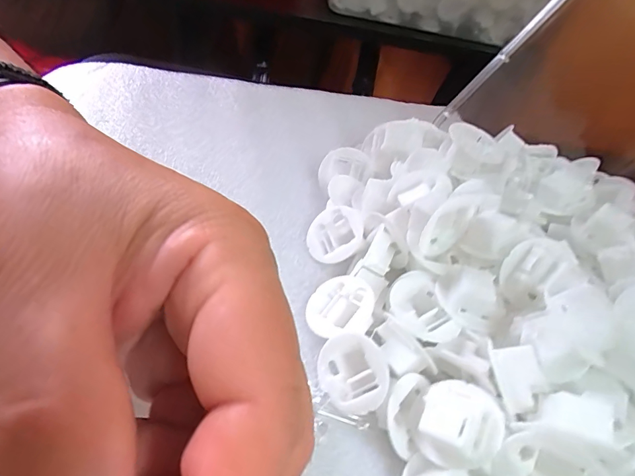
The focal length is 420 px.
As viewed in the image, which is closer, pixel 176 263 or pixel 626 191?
pixel 176 263

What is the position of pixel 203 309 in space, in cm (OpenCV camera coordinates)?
(-2.2, 1.4, 7.9)

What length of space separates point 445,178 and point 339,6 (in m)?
0.332

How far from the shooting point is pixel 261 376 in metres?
0.074

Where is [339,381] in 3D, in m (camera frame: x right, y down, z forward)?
(0.008, 0.063, 0.187)

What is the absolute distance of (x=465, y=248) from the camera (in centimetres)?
21.9

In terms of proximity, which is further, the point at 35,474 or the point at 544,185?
the point at 544,185

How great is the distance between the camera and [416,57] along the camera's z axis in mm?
514

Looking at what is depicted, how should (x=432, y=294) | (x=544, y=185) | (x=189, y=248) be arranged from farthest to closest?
1. (x=544, y=185)
2. (x=432, y=294)
3. (x=189, y=248)

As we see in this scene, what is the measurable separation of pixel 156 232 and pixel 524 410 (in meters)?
0.152

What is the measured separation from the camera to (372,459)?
0.177m

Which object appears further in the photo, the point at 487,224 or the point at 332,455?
the point at 487,224

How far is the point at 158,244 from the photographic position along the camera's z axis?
0.087m

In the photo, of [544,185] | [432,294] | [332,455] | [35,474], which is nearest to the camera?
[35,474]

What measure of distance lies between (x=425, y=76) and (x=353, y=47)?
0.099m

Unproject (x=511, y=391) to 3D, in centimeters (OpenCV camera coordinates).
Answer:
(7.3, 5.9, 17.3)

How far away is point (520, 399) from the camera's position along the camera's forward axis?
171mm

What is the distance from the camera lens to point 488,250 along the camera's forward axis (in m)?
0.212

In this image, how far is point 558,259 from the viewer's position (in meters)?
0.199

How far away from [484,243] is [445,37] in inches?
14.63

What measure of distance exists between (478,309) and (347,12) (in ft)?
1.322

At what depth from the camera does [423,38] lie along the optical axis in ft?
1.635
